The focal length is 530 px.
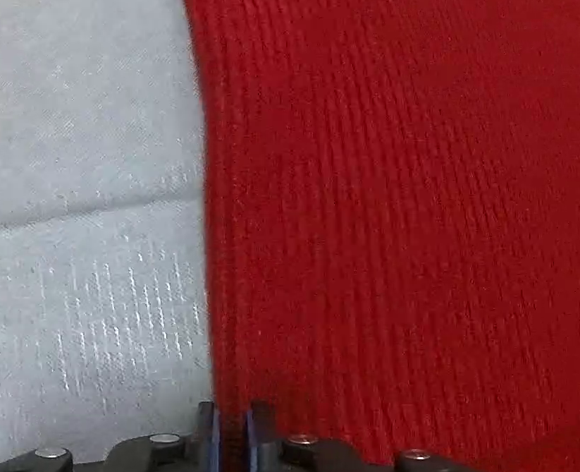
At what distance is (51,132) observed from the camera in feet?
0.554

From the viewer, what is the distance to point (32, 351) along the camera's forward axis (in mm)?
146

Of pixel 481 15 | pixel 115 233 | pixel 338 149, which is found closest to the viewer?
pixel 115 233

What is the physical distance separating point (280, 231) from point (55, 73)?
0.102 m

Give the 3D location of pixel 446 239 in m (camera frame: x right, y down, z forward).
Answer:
(0.057, 0.001, 0.187)

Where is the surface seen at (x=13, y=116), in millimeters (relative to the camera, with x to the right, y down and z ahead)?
(-98, -45, 167)

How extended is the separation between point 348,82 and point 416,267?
7.3 cm

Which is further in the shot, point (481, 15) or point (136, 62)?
point (481, 15)

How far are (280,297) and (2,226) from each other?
0.095m

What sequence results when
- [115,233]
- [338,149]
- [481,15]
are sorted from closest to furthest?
[115,233], [338,149], [481,15]

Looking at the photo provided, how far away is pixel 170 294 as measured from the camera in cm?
16.2

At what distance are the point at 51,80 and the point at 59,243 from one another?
0.064m

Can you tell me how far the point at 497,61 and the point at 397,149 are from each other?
0.078m

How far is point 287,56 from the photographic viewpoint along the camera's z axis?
0.628 feet

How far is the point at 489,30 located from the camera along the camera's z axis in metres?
0.222

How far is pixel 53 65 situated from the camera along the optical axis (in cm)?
17.7

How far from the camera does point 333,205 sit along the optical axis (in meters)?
0.179

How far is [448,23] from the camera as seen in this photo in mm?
216

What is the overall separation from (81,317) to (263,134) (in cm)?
8.7

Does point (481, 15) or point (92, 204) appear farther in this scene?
point (481, 15)

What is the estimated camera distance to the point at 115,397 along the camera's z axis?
0.149m

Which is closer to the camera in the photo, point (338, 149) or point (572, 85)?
point (338, 149)

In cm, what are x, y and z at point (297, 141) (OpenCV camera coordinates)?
(0.3, -3.3, 18.3)
